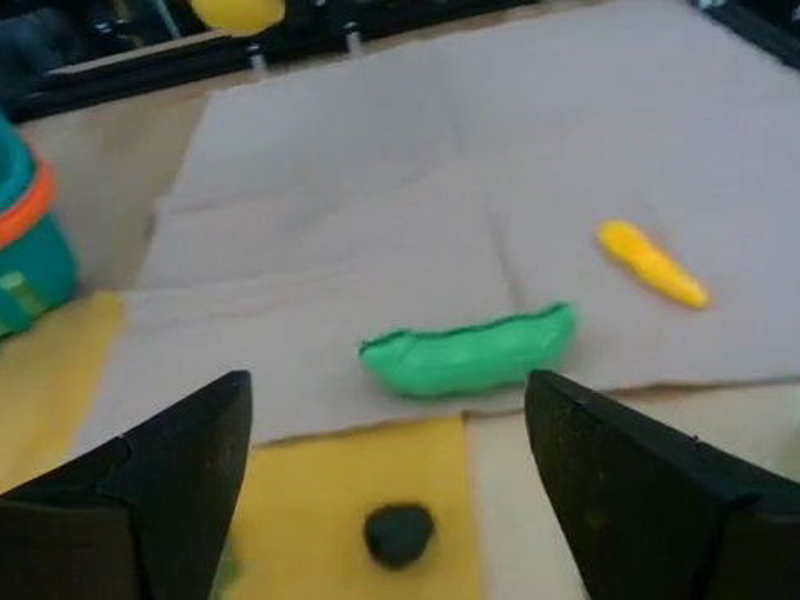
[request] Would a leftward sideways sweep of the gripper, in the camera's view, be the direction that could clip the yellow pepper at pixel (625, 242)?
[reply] no
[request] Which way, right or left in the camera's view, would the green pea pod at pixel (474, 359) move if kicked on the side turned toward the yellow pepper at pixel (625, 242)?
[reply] left
